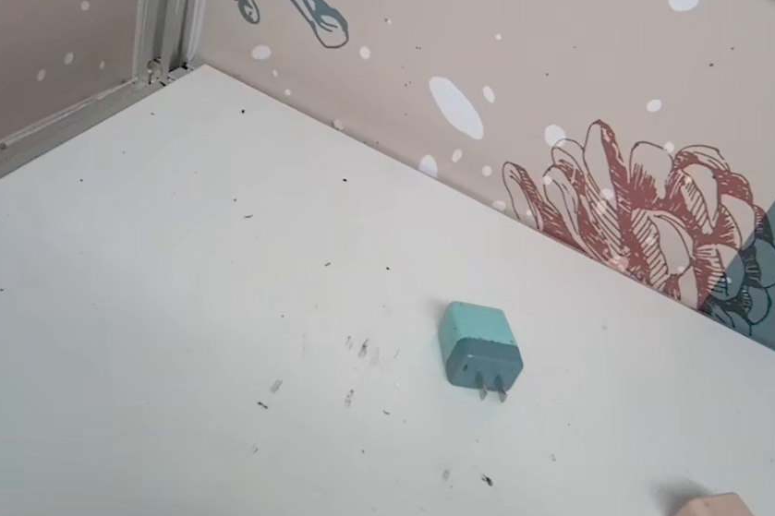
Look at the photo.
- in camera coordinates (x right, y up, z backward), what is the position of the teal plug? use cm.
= (4.6, -5.9, -36.9)
